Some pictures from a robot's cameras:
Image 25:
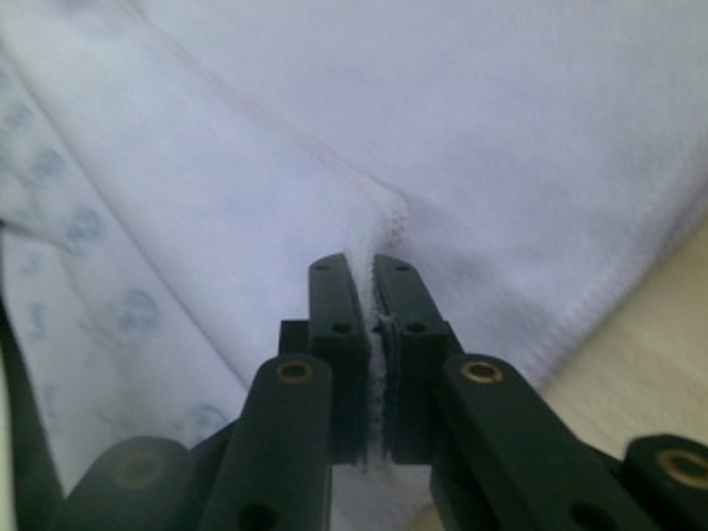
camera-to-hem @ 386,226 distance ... 13.9 centimetres.
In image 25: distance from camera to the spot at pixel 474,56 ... 18.1 centimetres.
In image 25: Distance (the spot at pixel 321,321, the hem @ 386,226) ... 6.2 centimetres.
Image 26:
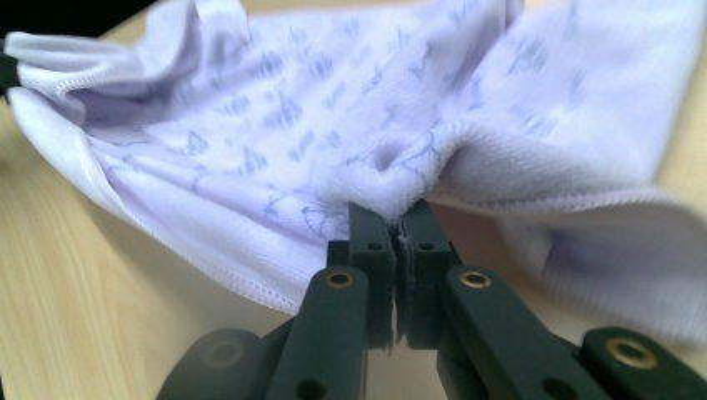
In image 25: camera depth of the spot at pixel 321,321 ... 8.3 centimetres.
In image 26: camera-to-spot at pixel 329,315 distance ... 6.0 centimetres.
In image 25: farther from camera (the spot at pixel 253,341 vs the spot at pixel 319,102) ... The spot at pixel 319,102.
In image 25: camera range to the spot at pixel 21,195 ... 21.7 centimetres.
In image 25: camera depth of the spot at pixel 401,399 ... 8.2 centimetres.
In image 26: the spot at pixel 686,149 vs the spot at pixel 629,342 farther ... The spot at pixel 686,149.
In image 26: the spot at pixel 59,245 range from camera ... 29.5 centimetres.
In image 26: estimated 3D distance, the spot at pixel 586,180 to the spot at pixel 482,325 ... 7.6 centimetres.
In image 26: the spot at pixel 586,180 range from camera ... 11.0 centimetres.
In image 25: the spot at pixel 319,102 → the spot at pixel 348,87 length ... 1.3 centimetres.
